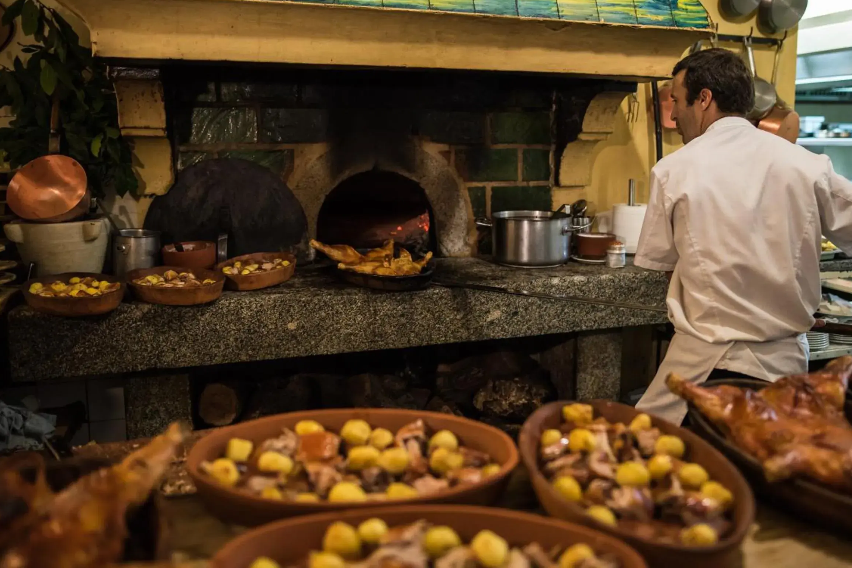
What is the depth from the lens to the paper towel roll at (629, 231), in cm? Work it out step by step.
Edges: (629, 205), (629, 254)
Physical size parallel to the image plane: about 26.6 cm
Size in the image = 254 - 205 = 49 px
Focal length: about 670 px
Depth = focal length * physical size / size in the image = 670 * 26.6 / 49 = 363.7 cm
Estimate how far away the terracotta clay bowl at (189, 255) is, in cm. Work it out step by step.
Edges: (161, 254), (216, 254)
Physical size parallel to the image plane: about 24.5 cm
Size in the image = 216 - 161 = 55 px
Depth = focal length * physical size / size in the image = 670 * 24.5 / 55 = 298.5 cm
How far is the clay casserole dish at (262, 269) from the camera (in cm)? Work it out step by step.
Edges: (222, 272), (295, 259)
Physical size parallel to the image plane: about 31.9 cm
Size in the image = sqrt((295 - 222)^2 + (272 - 259)^2) = 74 px
Depth = focal length * physical size / size in the image = 670 * 31.9 / 74 = 288.8 cm
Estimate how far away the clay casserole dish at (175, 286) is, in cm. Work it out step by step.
Edges: (127, 282), (223, 289)
Physical size parallel to the image plane: about 37.4 cm
Size in the image = sqrt((223 - 127)^2 + (289 - 282)^2) = 96 px
Depth = focal length * physical size / size in the image = 670 * 37.4 / 96 = 261.0 cm
